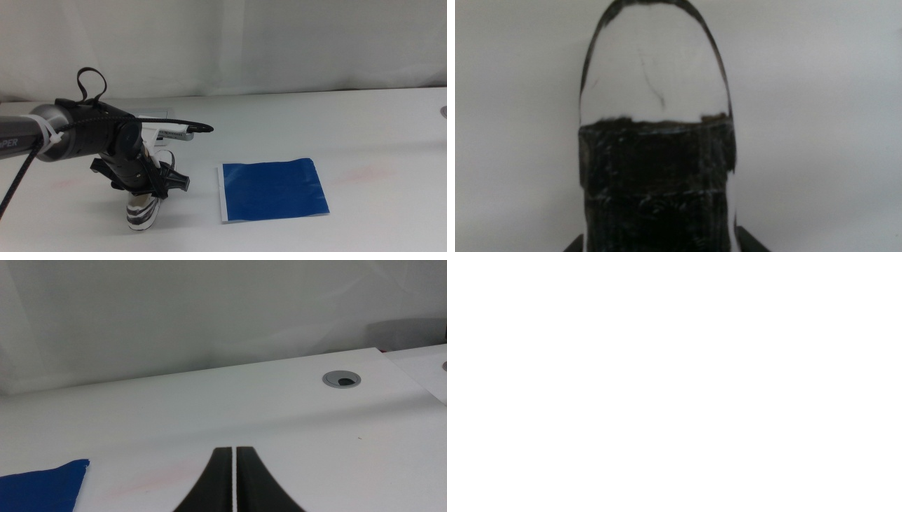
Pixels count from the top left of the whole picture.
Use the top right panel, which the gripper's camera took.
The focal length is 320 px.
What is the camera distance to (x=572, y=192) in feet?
0.424

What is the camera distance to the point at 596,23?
11.9 cm

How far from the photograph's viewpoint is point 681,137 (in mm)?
77

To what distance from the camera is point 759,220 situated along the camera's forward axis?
0.124m

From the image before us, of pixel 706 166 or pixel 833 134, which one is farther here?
pixel 833 134

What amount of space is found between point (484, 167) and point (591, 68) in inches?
2.86

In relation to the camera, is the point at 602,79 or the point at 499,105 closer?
the point at 602,79

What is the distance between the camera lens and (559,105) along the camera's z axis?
12.4 centimetres

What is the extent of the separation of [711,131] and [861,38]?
7.2 centimetres

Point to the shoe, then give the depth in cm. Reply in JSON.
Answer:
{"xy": [656, 126], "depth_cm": 7.7}

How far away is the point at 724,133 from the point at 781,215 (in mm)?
39

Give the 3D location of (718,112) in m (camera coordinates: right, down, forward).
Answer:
(0.011, -0.004, 0.086)

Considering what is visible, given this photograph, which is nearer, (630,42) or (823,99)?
(630,42)

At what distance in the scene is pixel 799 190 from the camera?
0.121 metres

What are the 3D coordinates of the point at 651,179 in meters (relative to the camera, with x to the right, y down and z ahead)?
(-0.006, 0.013, 0.076)

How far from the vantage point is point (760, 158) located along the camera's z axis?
0.121 m

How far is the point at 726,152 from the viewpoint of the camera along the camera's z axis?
122 millimetres
